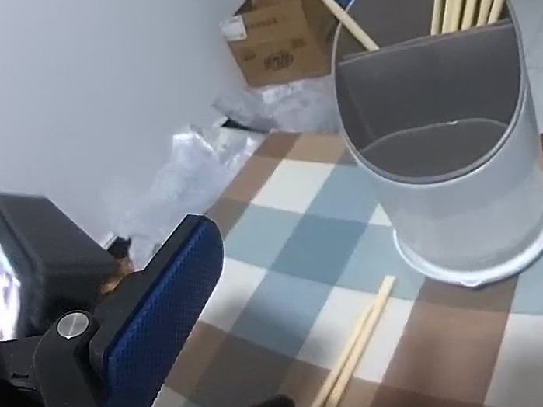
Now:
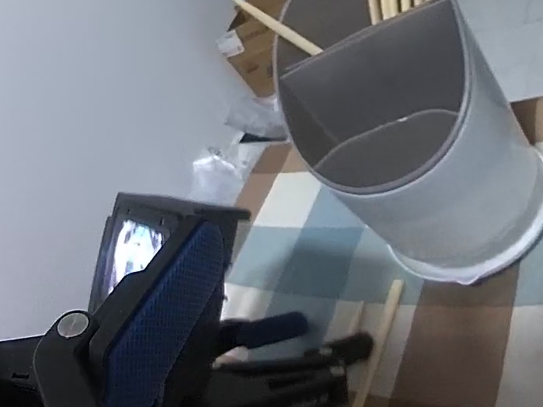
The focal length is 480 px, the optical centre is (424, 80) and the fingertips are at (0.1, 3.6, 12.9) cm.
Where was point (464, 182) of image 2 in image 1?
[493, 190]
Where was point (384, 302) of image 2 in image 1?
[376, 294]
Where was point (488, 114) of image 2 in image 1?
[526, 133]
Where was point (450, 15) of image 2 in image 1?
[513, 40]
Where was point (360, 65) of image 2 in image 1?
[416, 68]
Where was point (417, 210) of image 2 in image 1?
[443, 208]
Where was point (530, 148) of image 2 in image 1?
out of view
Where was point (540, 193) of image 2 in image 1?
out of view
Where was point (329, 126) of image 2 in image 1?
[369, 119]
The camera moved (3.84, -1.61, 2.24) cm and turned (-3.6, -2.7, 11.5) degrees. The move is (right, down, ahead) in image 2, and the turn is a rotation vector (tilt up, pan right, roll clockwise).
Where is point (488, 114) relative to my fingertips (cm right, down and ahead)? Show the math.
Same point in image 1: (526, 133)
Lens distortion: small
With the camera's turn undone = (526, 133) rotated by (3.6, 2.7, -11.5) degrees = (555, 79)
Disparity in x = 555 - 488 = 67 px
Pixels from centre = 555 - 424 = 131 px
Depth = (focal length * move right - pixels from centre * move ahead) / disparity = (480 * 3.84 - 131 * 2.24) / 67 = (1843.2 - 293.44) / 67 = 1549.76 / 67 = 23.1 cm
Right of the camera = (x - centre x) * depth / focal length = (488 - 424) * 23.1 / 480 = 3.1 cm
Down from the camera = (y - centre y) * depth / focal length = (114 - 80) * 23.1 / 480 = 1.6 cm
Offset = (right, down, depth) - fingertips = (3.1, 1.6, 23.1) - (0.1, 3.6, 12.9) = (3.0, -2.0, 10.2) cm
If I closed now, would that point be between the fingertips? no
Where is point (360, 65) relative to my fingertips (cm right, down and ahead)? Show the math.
Same point in image 1: (416, 68)
Lens distortion: small
With the camera's turn undone = (416, 68) rotated by (3.6, 2.7, -11.5) degrees = (433, 38)
Disparity in x = 433 - 360 = 73 px
Pixels from centre = 433 - 424 = 9 px
Depth = (focal length * move right - pixels from centre * move ahead) / disparity = (480 * 3.84 - 9 * 2.24) / 73 = (1843.2 - 20.16) / 73 = 1823.04 / 73 = 25.0 cm
Right of the camera = (x - centre x) * depth / focal length = (360 - 424) * 25.0 / 480 = -3.3 cm
Down from the camera = (y - centre y) * depth / focal length = (65 - 80) * 25.0 / 480 = -0.8 cm
Offset = (right, down, depth) - fingertips = (-3.3, -0.8, 25.0) - (0.1, 3.6, 12.9) = (-3.4, -4.4, 12.1) cm
If I closed now, would that point be between the fingertips? no
